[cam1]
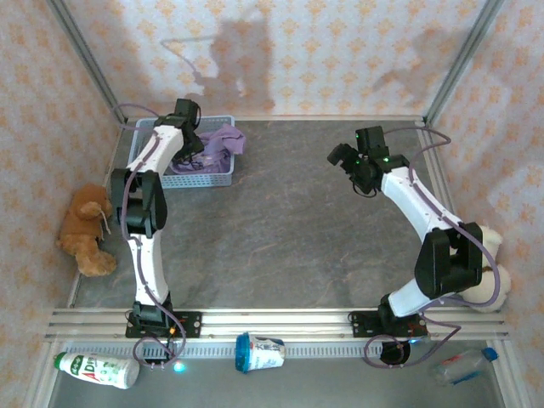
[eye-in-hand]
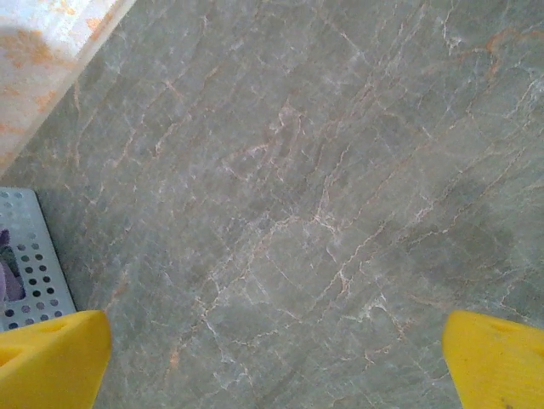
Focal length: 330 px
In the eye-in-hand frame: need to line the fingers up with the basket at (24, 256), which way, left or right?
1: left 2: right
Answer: 1
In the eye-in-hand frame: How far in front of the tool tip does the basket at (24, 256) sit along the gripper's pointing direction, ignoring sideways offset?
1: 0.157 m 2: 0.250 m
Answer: 2
